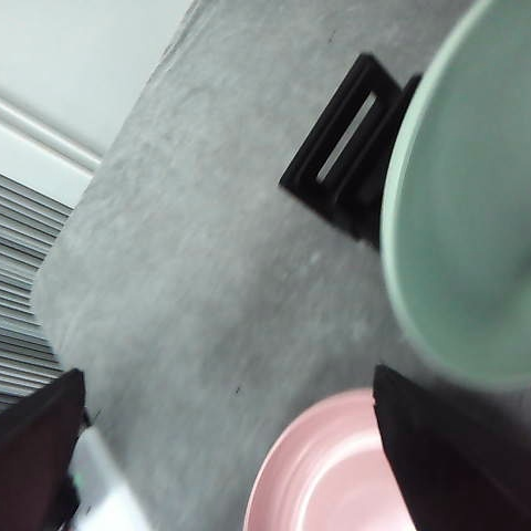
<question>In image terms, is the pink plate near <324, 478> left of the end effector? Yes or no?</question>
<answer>no</answer>
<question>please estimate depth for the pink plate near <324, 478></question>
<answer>Depth: 14.1 inches.</answer>
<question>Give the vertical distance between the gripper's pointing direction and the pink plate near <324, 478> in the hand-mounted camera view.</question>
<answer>It's 7.9 inches down.</answer>
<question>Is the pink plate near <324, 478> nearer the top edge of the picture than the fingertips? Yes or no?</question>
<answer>No.</answer>
